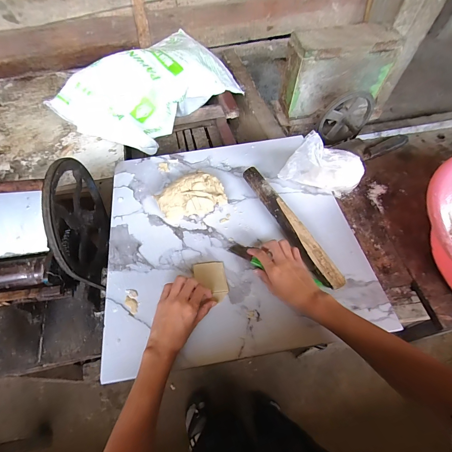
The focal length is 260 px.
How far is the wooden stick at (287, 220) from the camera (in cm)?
53.5
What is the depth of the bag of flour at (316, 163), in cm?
56.0
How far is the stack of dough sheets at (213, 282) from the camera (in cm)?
48.6
